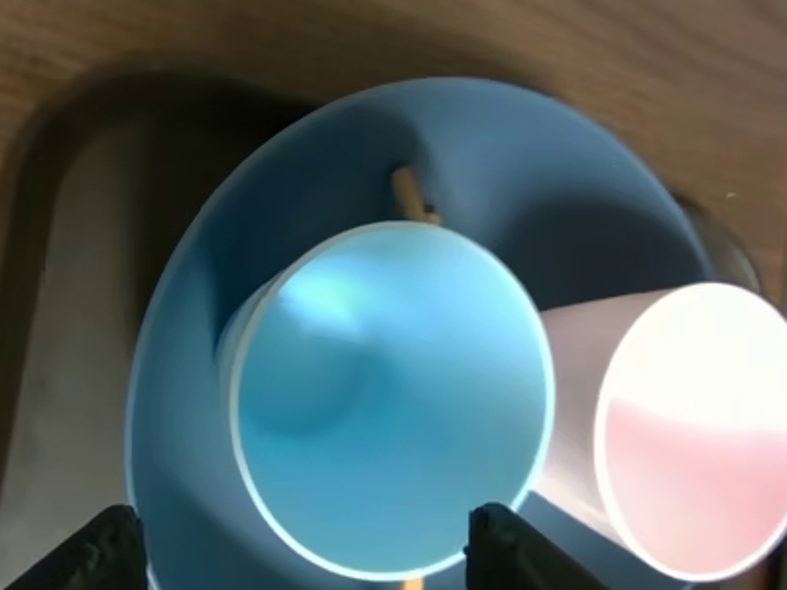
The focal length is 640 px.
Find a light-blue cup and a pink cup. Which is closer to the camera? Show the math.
Light-blue cup: pixel (384, 390), depth ≈ 20.9 cm
Pink cup: pixel (697, 429), depth ≈ 18.1 cm
Compare the depths: 18.1 < 20.9
Answer: pink cup
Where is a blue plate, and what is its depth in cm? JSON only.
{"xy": [181, 400], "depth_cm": 19.2}
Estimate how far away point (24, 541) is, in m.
0.195
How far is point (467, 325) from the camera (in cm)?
16.4
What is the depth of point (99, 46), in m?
0.203
